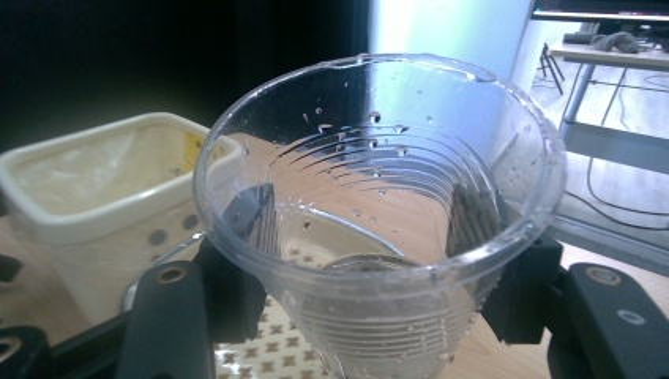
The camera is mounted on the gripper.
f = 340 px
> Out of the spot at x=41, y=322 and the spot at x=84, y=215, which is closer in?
The spot at x=84, y=215 is nearer.
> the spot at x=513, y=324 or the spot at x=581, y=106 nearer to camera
The spot at x=513, y=324 is nearer.
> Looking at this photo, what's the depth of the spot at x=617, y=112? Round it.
146 cm from the camera.
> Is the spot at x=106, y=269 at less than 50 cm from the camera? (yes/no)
Yes.
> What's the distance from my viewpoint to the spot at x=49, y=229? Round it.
Roughly 21 cm.
